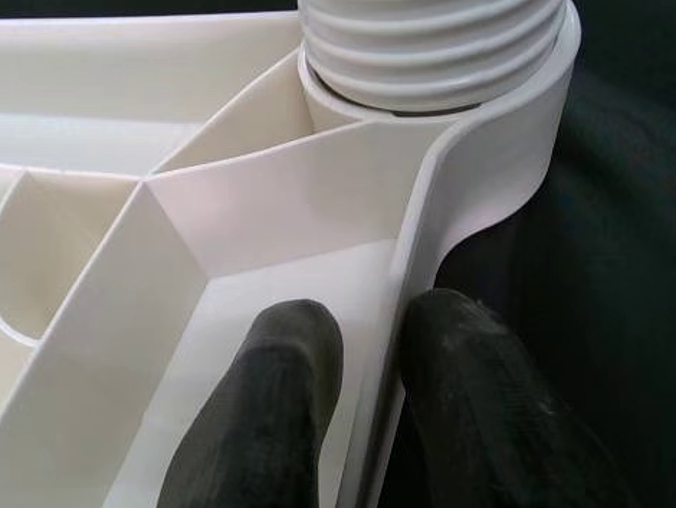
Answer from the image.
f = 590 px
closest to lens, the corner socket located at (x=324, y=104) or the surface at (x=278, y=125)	The corner socket located at (x=324, y=104)
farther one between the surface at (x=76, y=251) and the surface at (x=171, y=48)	The surface at (x=171, y=48)
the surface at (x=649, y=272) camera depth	14 cm
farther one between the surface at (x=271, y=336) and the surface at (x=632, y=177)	The surface at (x=632, y=177)
